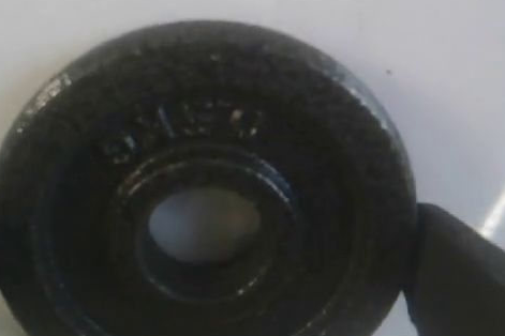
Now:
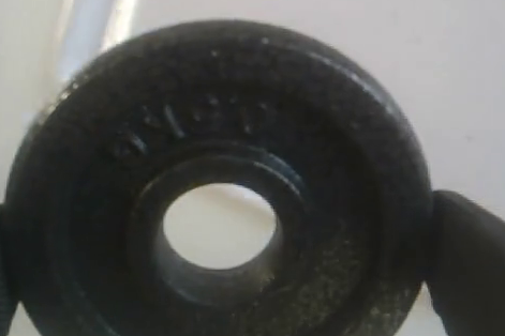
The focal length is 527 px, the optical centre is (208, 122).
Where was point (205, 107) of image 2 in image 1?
moved
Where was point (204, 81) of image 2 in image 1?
moved
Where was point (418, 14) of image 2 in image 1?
out of view
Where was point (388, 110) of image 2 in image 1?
moved
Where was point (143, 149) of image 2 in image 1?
moved
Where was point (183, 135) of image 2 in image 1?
moved
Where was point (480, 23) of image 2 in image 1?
out of view
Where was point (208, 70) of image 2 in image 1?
moved
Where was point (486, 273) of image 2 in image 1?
on the gripper
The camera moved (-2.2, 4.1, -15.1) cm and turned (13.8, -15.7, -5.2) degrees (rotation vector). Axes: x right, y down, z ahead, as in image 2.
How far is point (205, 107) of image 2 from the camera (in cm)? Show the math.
In image 1: it moved, so can't triangulate
Depth ≈ 9.2 cm
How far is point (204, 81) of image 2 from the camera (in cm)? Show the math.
In image 1: it moved, so can't triangulate
Depth ≈ 9.0 cm
